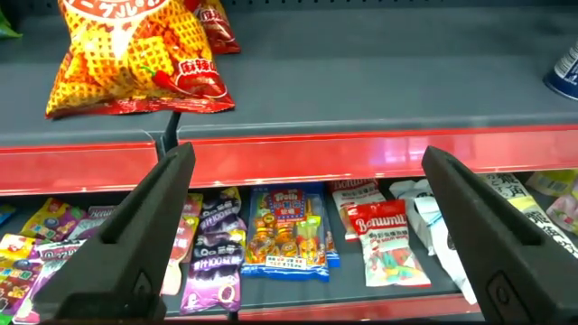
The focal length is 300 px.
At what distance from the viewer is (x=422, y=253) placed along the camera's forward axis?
1.935 feet

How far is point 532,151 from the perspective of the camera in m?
0.26

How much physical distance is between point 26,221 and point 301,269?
54.9cm

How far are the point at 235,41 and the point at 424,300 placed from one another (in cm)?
53.2

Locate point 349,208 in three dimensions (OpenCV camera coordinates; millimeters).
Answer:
(130, 91, 636)

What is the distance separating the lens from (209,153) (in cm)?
23.1

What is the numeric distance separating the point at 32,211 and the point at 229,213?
0.40 metres

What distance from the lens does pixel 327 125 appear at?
0.24 metres

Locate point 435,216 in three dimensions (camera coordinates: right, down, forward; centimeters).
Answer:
(29.6, 9.9, 59.3)

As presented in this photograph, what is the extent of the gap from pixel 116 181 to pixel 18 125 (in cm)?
9.2

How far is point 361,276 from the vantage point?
56.0cm

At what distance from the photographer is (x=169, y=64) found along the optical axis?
0.751ft

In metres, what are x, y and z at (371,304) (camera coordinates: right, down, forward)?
(0.149, 0.248, 0.529)

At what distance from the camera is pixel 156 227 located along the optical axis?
87 millimetres

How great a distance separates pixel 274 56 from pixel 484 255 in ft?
1.00

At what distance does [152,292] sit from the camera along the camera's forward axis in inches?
3.23

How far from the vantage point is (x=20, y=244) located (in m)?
0.53

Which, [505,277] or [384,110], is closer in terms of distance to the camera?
[505,277]

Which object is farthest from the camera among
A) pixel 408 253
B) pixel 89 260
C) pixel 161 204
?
pixel 408 253

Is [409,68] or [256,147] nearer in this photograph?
[256,147]

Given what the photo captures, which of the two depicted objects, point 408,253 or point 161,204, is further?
point 408,253

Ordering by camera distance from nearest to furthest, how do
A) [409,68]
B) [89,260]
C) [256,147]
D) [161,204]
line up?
[89,260] < [161,204] < [256,147] < [409,68]

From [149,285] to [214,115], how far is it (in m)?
0.19
